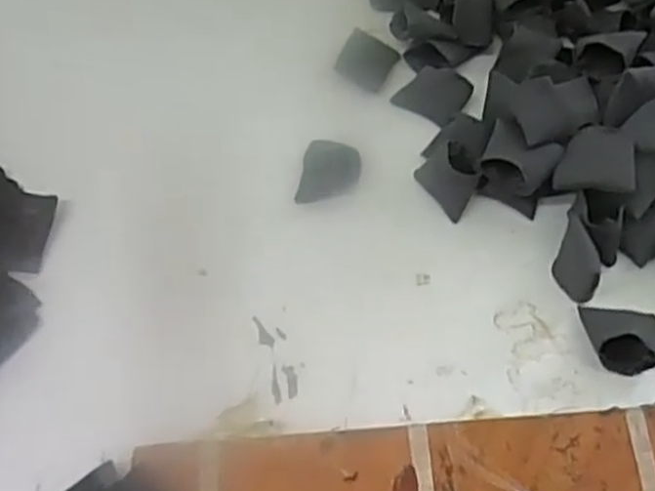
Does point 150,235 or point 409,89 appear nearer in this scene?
point 150,235

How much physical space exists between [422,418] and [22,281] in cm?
23.4

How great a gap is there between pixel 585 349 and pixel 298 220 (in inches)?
7.15

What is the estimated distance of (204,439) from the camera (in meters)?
0.38

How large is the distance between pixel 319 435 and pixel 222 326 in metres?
0.09

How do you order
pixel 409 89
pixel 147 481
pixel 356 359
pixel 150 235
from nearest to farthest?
pixel 147 481
pixel 356 359
pixel 150 235
pixel 409 89

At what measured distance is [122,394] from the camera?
1.327ft

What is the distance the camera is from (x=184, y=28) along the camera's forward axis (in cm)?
62.4

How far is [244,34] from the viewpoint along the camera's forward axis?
2.087 feet

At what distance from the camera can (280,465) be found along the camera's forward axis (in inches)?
14.58

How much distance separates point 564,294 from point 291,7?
362 millimetres

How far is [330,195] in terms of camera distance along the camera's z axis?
0.47m

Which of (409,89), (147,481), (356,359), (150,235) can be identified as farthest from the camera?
(409,89)

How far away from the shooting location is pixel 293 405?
1.302ft

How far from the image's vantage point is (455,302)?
42.5 centimetres

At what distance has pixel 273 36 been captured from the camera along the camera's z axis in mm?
639

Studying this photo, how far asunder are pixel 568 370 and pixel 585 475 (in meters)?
0.06

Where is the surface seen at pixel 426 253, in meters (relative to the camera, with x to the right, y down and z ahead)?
(0.058, 0.005, 0.442)

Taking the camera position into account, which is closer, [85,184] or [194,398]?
[194,398]

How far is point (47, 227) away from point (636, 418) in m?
0.34

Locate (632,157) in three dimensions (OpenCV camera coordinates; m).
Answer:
(0.170, -0.049, 0.415)

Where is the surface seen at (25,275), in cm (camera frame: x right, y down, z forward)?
(-16.9, 1.7, 44.0)

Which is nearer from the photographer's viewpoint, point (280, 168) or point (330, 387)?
point (330, 387)
